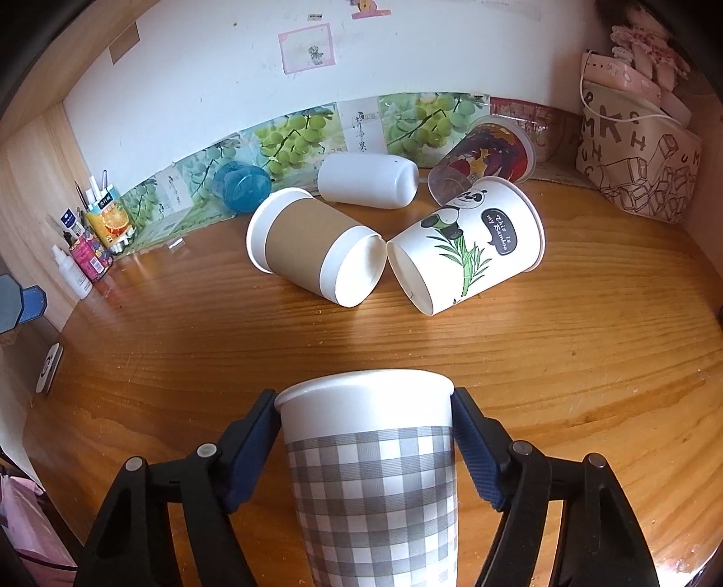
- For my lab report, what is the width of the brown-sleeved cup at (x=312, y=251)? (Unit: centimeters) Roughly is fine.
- About 6 cm across.
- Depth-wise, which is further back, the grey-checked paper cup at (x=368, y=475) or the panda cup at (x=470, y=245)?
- Farther: the panda cup
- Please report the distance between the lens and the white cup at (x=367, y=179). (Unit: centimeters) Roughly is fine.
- Close to 23 cm.
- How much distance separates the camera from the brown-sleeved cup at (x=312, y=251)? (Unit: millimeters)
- Around 165 mm.
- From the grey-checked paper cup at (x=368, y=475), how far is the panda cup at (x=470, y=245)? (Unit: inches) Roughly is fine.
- approx 5 in
